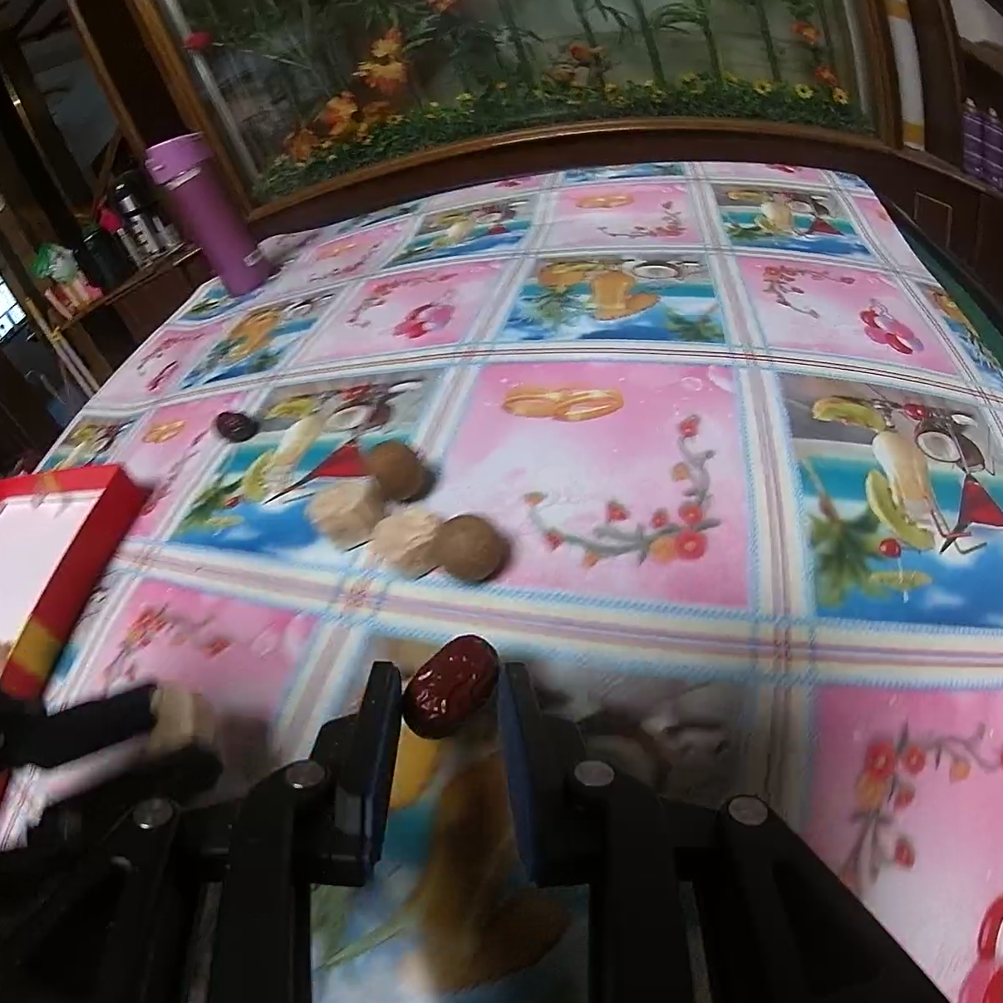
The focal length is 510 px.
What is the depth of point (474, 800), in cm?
12.6
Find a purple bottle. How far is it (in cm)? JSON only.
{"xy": [179, 164], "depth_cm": 37.3}
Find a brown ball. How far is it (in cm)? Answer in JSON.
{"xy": [470, 547], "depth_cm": 16.1}
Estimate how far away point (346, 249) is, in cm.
47.7
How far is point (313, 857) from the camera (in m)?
0.064
